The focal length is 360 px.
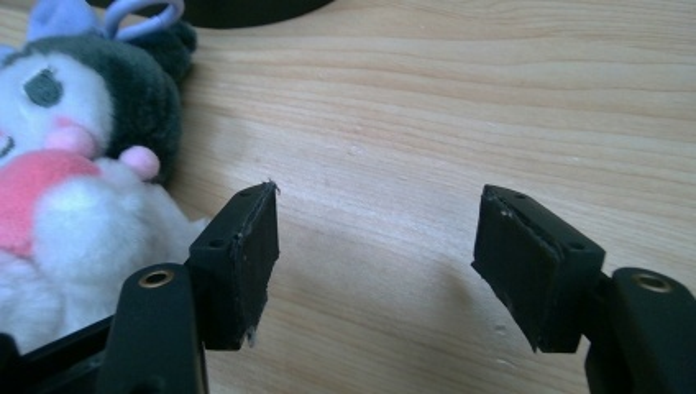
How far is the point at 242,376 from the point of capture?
10.3cm

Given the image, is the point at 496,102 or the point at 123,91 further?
the point at 496,102

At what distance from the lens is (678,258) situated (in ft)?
0.374

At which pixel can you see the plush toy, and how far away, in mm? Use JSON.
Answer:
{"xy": [73, 164], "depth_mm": 82}

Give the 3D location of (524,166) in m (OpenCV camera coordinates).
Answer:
(0.066, -0.011, 0.132)

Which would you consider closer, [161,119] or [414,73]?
[161,119]

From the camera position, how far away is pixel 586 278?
66 mm

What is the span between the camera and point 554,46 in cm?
15.9

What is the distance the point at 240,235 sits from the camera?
7.1 cm

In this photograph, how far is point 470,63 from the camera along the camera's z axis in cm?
15.7

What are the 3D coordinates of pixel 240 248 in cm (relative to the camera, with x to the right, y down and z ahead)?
(-2.1, 1.0, 6.9)

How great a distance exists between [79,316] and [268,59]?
0.410 feet

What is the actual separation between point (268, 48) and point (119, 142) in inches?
3.51

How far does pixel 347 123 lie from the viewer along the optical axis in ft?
0.472

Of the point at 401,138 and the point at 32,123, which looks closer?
the point at 32,123

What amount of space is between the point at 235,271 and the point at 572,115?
14.1cm

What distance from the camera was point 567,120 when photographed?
14.0 cm

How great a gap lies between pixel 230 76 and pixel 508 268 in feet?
0.449
